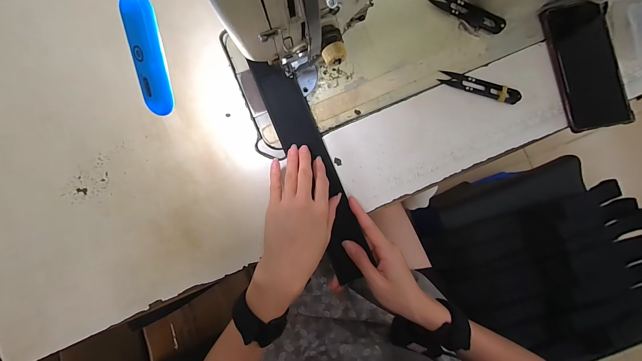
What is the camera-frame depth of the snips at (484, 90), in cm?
36.1
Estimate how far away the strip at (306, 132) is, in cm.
35.5
